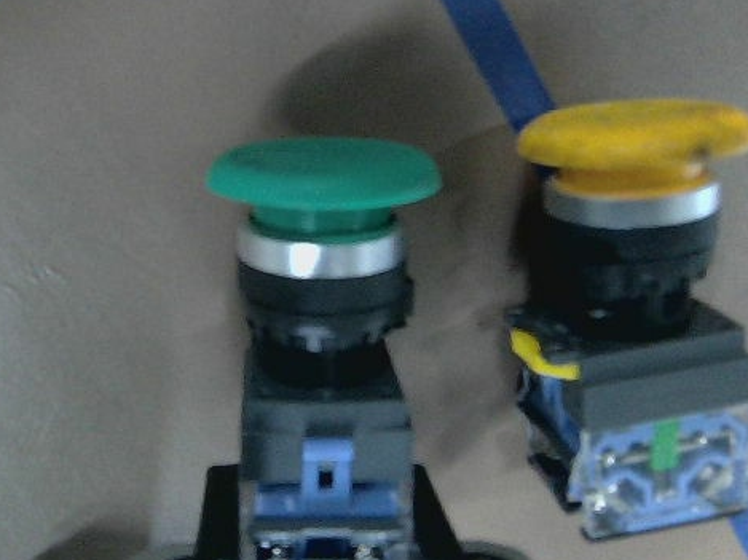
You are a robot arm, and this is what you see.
The green cap seen at (329,189) — how long is it? Answer in a sentence.
It's 3.8 cm long.
What is the direct line distance between the yellow cap seen at (625,149) and the green cap seen at (329,189)? Tell me briefly.
Somewhere around 5.0 cm.
